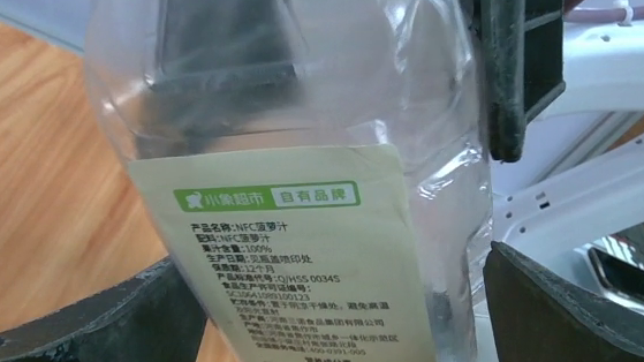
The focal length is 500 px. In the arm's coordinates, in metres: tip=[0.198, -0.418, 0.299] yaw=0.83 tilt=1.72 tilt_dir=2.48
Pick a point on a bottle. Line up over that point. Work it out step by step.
Bottle: pixel (279, 40)
Spot straight below the gripper: (349, 250)
Error right in the picture ≈ -0.043 m
Error up in the picture ≈ -0.018 m, after correcting for the viewing angle (in raw pixels, the point is above the landing spot)
Picture right, in the arm's axes = (cos(yaw), sin(yaw)) = (cos(0.83), sin(0.83)) = (0.675, 0.738)
Picture up, in the arm's axes = (-sin(yaw), cos(yaw)) = (-0.738, 0.675)
Move = error right · picture right + error up · picture up = -0.043 · (0.675, 0.738) + (-0.018) · (-0.738, 0.675) = (-0.016, -0.044) m
Goal = tip + move = (0.198, -0.418) + (-0.016, -0.044) = (0.182, -0.462) m
Length of the move = √((-0.016)² + (-0.044)²) = 0.047 m
Already lined up (within 0.02 m)? 0.047 ≥ 0.02, so no
